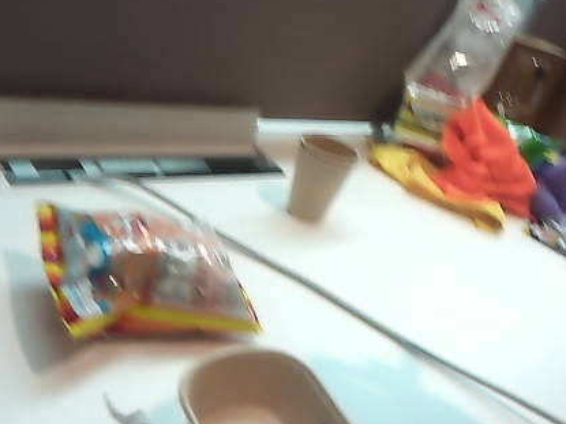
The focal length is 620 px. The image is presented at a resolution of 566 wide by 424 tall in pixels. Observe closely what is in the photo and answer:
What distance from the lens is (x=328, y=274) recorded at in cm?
69.2

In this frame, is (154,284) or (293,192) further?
(293,192)

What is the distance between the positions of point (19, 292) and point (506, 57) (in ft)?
2.975

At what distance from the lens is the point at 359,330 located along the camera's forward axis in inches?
24.44

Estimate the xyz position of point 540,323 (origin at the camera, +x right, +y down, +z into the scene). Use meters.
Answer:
(0.308, 0.134, 0.740)

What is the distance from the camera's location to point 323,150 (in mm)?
785

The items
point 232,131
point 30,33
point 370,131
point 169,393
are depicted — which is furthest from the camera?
point 370,131

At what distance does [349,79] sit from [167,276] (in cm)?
60.9

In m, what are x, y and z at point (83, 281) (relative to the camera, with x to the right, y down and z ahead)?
(-0.150, 0.052, 0.471)

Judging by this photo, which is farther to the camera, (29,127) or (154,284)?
(29,127)

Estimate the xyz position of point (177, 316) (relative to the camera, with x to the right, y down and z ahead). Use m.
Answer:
(-0.086, 0.086, 0.509)

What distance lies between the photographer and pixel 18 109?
2.325 ft

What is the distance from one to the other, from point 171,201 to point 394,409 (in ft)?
1.135

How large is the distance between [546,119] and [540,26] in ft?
0.685

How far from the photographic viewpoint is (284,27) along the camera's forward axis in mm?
874

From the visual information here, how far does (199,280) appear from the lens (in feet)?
1.684

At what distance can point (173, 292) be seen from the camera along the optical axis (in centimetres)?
50.4

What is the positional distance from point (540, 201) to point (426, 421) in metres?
0.594

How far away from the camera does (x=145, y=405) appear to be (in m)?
0.463

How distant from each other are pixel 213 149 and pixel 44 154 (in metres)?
0.238

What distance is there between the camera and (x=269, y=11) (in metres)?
0.844

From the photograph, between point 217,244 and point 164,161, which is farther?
point 164,161

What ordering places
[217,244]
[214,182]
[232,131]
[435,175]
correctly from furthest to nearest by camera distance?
1. [435,175]
2. [232,131]
3. [214,182]
4. [217,244]
